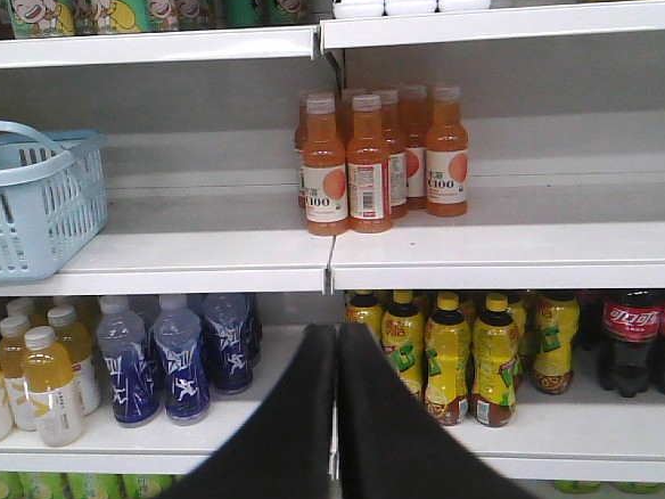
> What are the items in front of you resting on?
They are resting on white shelves, like those in a store.
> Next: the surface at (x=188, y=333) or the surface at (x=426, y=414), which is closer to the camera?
the surface at (x=426, y=414)
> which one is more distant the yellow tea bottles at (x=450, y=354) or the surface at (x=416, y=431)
the yellow tea bottles at (x=450, y=354)
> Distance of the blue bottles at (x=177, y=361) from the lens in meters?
about 0.882 metres
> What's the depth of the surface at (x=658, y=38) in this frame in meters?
about 0.904 metres
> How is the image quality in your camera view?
Fairly clear, but the dark foreground shape is blurry.
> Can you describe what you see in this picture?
I see white shelves holding bottled drinks in orange, blue, yellow and dark colours, with a light blue basket on the left and a dark, blurry shape at the bottom centre.
